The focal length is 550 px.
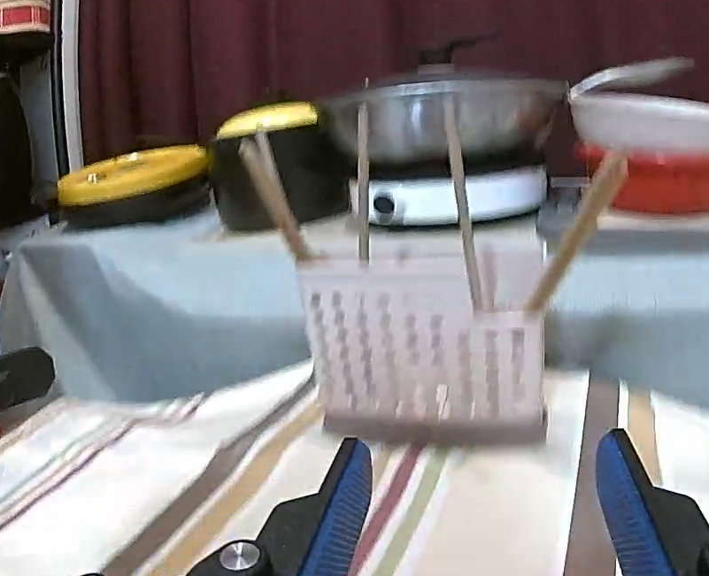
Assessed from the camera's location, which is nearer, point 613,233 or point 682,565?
point 682,565

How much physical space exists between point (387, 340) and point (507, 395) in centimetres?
9.8

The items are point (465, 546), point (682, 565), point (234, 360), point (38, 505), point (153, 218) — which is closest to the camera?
point (682, 565)

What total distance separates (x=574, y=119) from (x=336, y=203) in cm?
35.8

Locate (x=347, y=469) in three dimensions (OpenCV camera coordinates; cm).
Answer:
(-0.3, 3.8, 11.0)

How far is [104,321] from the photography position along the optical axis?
2.535ft

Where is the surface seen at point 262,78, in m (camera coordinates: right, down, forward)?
(-0.222, -0.460, 1.134)

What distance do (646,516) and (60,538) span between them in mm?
420

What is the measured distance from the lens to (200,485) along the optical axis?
1.320 feet

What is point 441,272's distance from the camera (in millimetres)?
362

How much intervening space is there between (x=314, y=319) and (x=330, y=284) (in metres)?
0.035

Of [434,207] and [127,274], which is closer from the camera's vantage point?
[434,207]

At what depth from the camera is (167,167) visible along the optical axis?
2.829ft

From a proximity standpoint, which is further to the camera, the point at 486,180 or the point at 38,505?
the point at 486,180

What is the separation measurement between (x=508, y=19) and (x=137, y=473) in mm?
912

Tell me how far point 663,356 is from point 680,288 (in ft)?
0.222

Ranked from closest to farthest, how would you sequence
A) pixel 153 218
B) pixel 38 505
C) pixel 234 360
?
pixel 38 505
pixel 234 360
pixel 153 218

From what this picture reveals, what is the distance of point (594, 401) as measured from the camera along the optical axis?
42.9cm

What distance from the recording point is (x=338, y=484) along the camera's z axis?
0.104 meters

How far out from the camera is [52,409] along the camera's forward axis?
56.7 cm

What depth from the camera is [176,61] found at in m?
1.199

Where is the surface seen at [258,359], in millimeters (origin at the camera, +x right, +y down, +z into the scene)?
(-116, 83, 633)

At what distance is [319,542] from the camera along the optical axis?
0.289 feet
